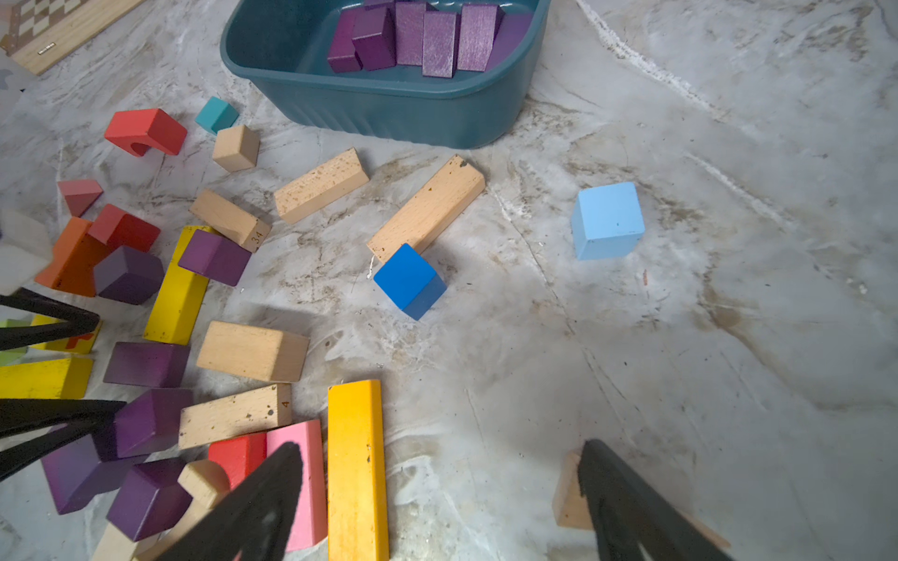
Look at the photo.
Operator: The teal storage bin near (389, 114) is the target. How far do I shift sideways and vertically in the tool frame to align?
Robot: 1.5 inches to the left and 3.4 inches up
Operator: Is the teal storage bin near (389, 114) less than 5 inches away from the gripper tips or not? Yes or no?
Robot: no
